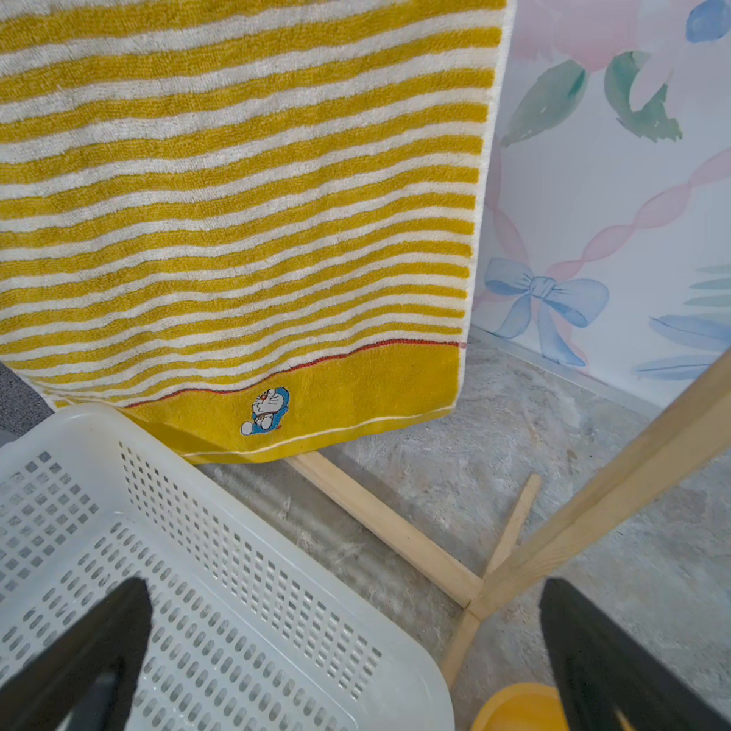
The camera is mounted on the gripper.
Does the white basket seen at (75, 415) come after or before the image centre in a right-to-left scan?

after

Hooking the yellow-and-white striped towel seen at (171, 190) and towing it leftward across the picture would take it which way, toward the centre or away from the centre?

away from the centre

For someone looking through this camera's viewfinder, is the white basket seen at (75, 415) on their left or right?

left

